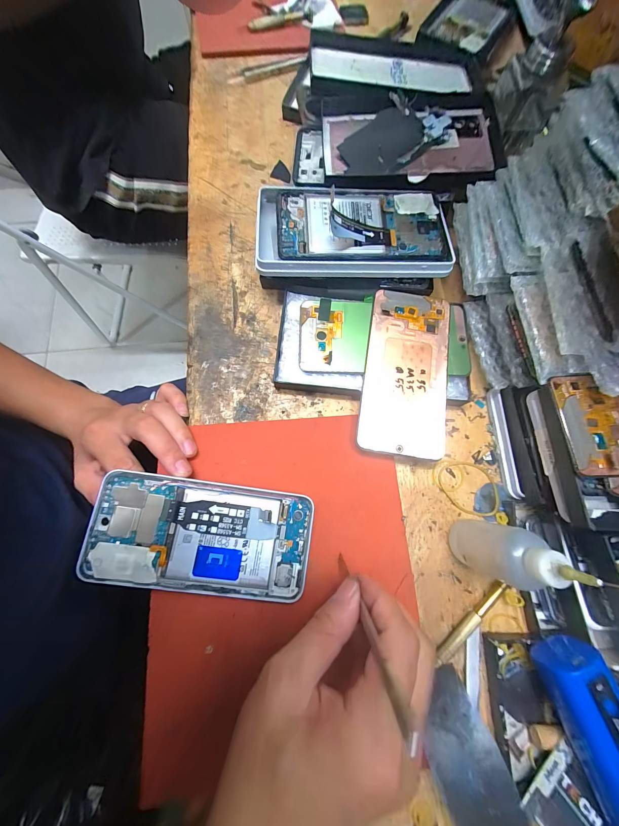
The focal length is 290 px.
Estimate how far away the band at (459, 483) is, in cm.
25.1
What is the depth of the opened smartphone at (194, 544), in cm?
21.7
